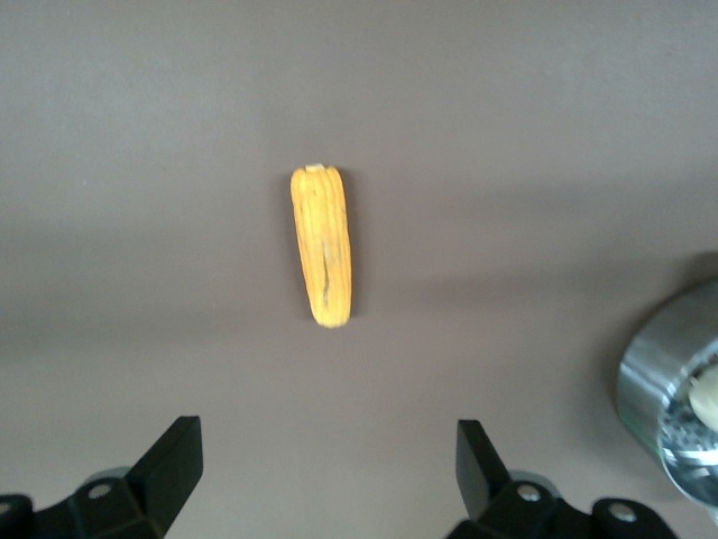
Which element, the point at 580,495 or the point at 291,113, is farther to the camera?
the point at 580,495

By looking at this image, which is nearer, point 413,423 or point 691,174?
point 691,174

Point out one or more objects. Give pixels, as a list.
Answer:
- white bun (707, 395)

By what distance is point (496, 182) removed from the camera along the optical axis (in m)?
0.422

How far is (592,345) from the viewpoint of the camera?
47.5 cm

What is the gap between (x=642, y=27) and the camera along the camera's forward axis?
381 millimetres

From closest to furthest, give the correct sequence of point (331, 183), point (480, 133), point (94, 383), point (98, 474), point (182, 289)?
point (331, 183)
point (480, 133)
point (182, 289)
point (94, 383)
point (98, 474)

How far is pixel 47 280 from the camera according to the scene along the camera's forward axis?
454 mm

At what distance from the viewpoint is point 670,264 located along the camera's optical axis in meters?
0.446

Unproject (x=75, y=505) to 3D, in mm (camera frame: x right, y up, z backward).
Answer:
(-65, -54, -98)

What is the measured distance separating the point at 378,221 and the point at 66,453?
0.469 meters

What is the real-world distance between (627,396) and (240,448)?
442mm

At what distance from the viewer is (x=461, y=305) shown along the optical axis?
18.15 inches

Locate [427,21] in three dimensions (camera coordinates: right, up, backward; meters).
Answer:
(0.058, 0.220, -0.381)

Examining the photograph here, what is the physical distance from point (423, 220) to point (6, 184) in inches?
16.31

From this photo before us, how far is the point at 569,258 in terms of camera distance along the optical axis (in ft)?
1.460

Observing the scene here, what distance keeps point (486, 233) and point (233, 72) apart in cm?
28.4

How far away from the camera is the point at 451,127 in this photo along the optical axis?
407mm
